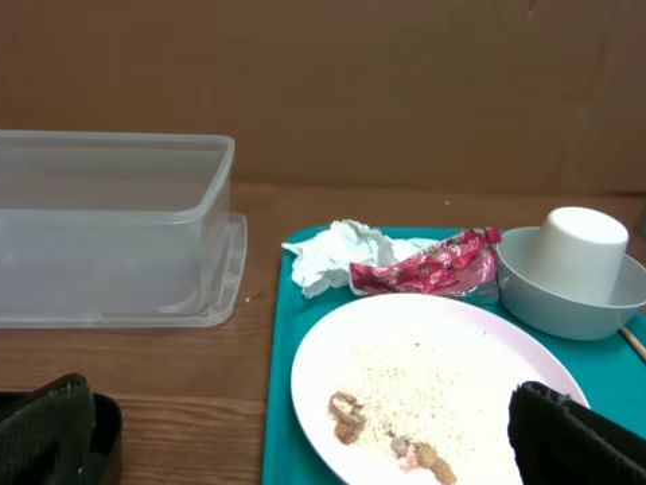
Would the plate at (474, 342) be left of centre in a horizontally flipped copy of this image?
yes
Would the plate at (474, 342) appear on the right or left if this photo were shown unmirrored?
right
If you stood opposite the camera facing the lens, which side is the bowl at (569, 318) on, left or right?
left
